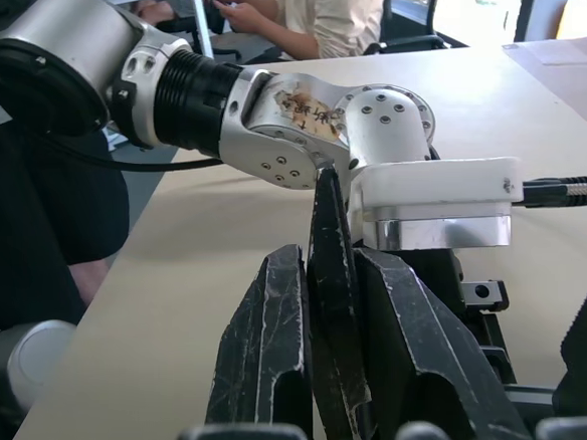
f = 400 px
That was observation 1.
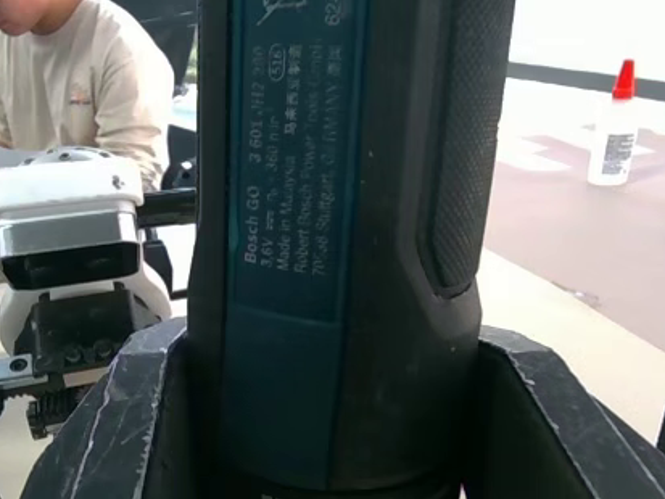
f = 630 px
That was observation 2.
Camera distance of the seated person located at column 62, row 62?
Roughly 102.6 cm
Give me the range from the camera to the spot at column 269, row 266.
Roughly 6.8 cm
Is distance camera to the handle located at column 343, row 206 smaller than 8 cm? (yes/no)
Yes
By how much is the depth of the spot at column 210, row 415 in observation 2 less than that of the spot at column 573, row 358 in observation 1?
2.4 cm
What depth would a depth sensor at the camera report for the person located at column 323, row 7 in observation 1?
Roughly 109.5 cm
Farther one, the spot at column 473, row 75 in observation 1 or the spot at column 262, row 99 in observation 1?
The spot at column 473, row 75 in observation 1
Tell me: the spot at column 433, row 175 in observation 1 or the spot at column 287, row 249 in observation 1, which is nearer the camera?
The spot at column 287, row 249 in observation 1
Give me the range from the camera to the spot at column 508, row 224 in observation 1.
Roughly 11.2 cm
